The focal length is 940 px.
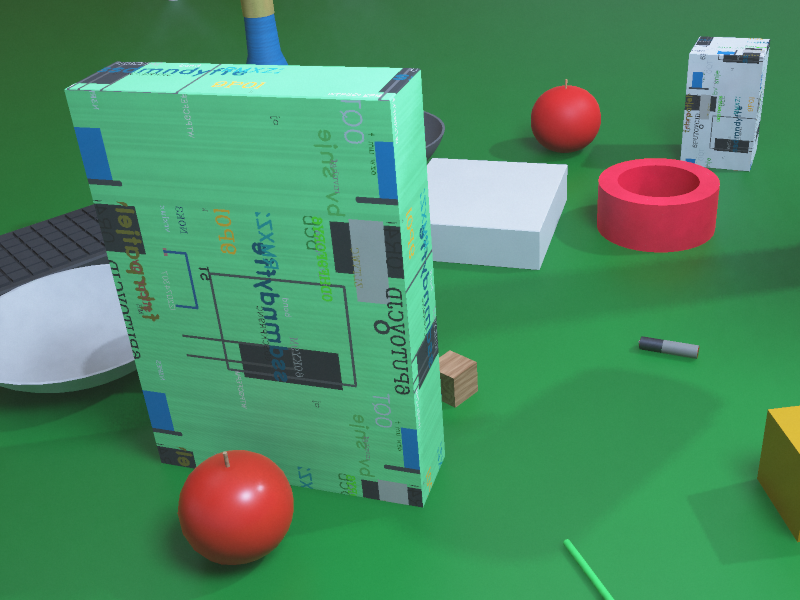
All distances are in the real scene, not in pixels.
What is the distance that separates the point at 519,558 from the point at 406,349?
0.143 m

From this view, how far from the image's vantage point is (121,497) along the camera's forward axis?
63.1cm

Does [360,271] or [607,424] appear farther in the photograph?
[607,424]

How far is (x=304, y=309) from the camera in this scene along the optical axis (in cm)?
54.9

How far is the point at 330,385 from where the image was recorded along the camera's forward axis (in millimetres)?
572

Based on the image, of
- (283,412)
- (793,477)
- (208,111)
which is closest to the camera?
(208,111)

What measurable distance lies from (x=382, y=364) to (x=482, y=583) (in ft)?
0.457

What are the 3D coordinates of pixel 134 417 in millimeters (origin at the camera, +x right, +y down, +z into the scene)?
(-201, 89, 709)

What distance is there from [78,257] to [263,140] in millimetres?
484

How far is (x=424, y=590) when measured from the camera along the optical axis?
1.778ft

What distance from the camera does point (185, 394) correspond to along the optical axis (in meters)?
0.616

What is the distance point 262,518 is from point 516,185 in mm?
496

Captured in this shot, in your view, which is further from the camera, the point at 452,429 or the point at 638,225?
the point at 638,225

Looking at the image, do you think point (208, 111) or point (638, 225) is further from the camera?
point (638, 225)

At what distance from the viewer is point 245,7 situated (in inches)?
34.46

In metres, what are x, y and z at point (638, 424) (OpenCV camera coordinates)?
(0.167, 0.087, 0.658)

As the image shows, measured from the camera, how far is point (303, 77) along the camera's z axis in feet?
1.665

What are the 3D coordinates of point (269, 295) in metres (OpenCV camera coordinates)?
(-0.077, -0.003, 0.551)

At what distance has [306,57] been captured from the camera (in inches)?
60.25

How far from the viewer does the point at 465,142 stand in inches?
45.27

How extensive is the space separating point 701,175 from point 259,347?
0.516 meters

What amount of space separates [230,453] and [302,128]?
0.669 feet

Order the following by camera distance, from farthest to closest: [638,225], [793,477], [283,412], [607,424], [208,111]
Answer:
[638,225] > [607,424] > [283,412] > [793,477] > [208,111]
